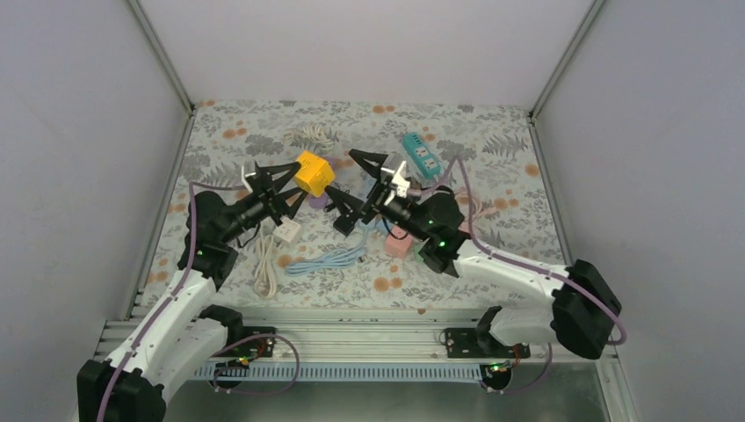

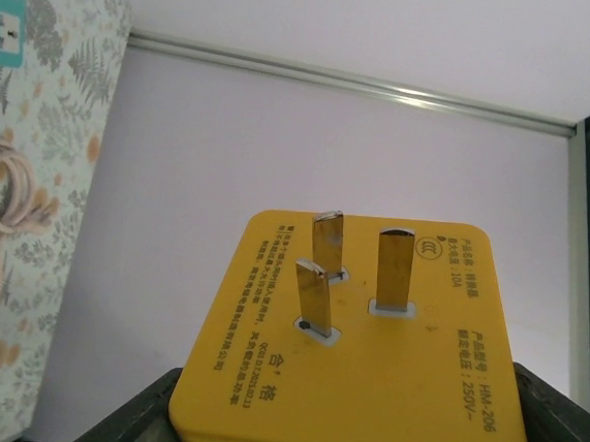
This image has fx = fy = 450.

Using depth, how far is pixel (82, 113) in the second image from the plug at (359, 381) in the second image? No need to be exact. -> 73cm
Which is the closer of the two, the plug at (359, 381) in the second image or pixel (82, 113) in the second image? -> The plug at (359, 381) in the second image
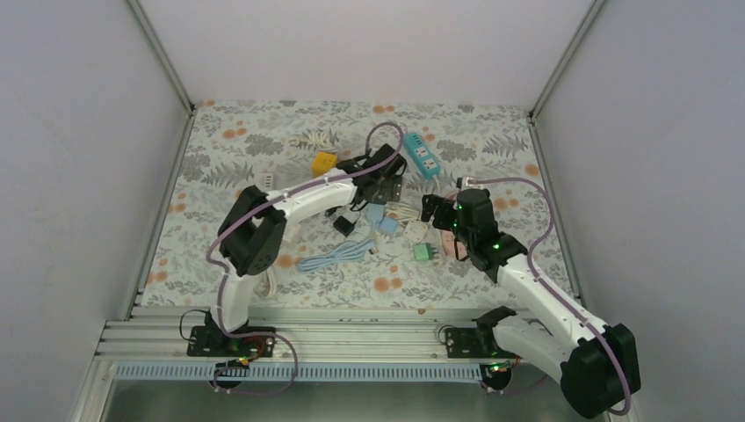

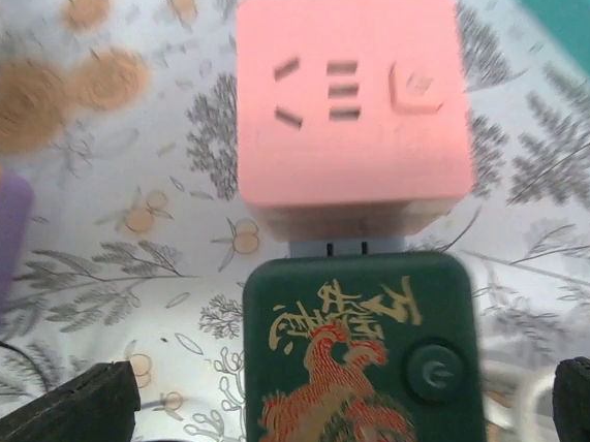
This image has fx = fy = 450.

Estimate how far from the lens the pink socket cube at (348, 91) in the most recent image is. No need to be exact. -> 11cm
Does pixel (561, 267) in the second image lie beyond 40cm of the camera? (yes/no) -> Yes
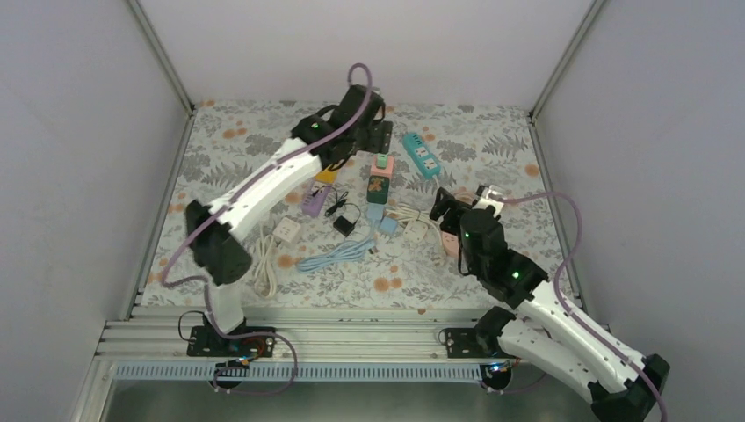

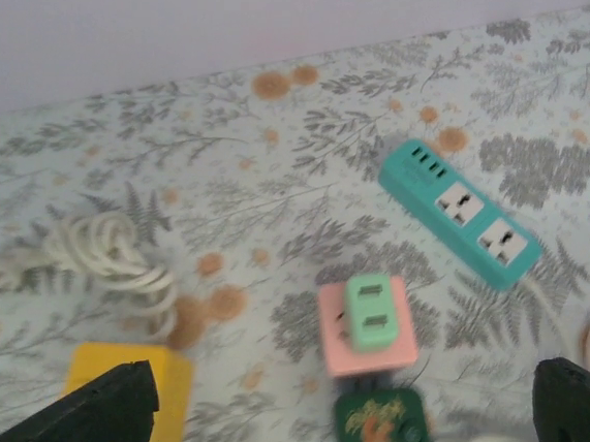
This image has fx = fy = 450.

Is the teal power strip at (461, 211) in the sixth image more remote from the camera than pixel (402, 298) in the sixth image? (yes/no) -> Yes
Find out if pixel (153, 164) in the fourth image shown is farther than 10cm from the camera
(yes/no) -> Yes
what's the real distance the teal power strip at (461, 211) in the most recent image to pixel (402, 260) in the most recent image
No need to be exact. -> 7cm
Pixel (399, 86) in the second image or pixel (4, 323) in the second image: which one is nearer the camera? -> Pixel (4, 323) in the second image
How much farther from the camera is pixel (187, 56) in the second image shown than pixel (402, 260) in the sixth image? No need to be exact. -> 49cm
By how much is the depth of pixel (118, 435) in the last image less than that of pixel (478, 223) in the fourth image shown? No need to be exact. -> 11cm
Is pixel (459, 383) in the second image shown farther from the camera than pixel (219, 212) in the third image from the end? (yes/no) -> No
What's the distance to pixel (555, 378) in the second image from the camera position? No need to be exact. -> 82cm
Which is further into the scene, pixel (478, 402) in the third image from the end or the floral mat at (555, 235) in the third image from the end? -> The floral mat at (555, 235) in the third image from the end
